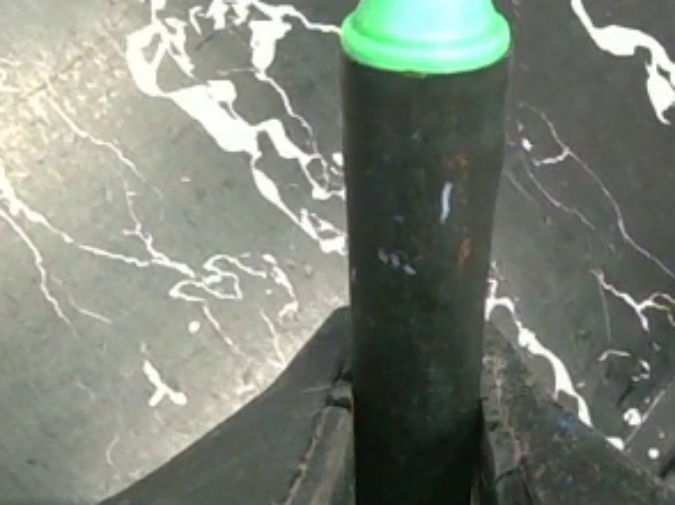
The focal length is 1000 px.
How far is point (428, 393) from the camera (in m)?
0.102
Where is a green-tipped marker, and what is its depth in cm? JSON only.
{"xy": [425, 33], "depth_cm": 8.7}
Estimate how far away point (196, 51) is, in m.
0.309
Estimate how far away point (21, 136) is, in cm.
28.1
